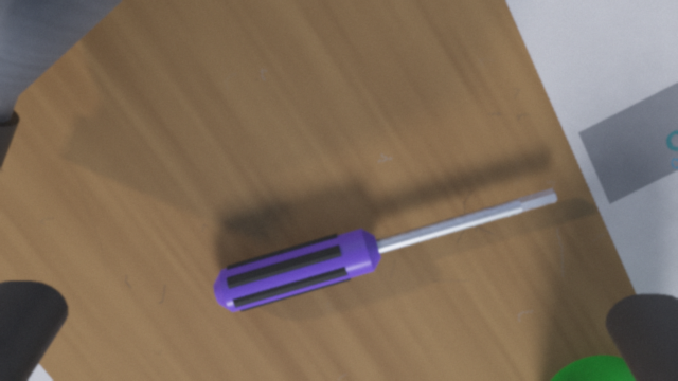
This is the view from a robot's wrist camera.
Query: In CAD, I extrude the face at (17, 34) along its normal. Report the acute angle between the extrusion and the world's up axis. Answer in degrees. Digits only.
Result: 51
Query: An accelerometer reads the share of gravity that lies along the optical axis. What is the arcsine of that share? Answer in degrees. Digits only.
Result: 77
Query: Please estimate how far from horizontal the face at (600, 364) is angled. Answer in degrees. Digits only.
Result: 88
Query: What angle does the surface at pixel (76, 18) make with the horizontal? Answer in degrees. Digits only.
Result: 74
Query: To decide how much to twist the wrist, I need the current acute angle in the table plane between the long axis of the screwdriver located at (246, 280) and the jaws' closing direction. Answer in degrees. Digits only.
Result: 18
